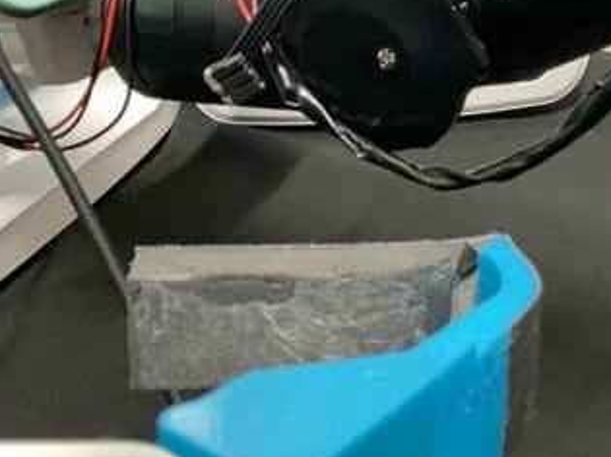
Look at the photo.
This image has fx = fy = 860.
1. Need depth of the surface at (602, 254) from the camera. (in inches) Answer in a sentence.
Looking through the camera, the surface at (602, 254) is about 17.6 in away.
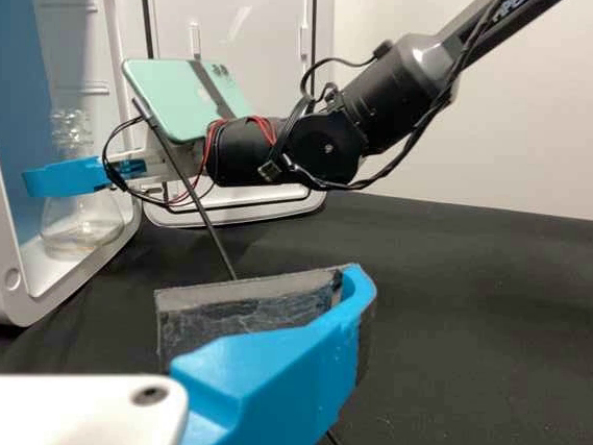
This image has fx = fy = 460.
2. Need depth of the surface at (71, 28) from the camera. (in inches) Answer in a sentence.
Looking through the camera, the surface at (71, 28) is about 21.0 in away.
